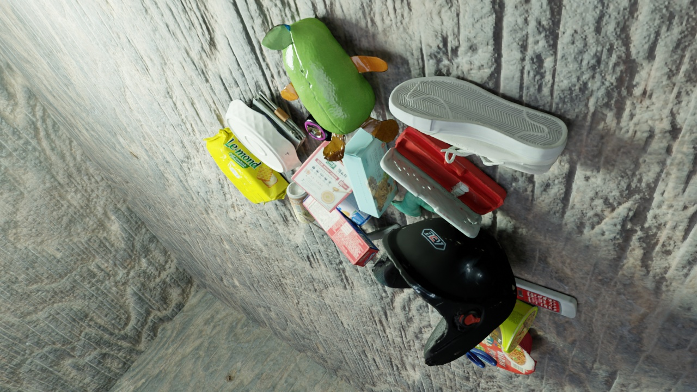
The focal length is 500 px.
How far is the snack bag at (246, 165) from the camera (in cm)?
131.3
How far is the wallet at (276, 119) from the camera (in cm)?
104.8
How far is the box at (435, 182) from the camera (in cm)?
82.4
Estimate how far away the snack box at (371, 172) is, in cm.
94.6
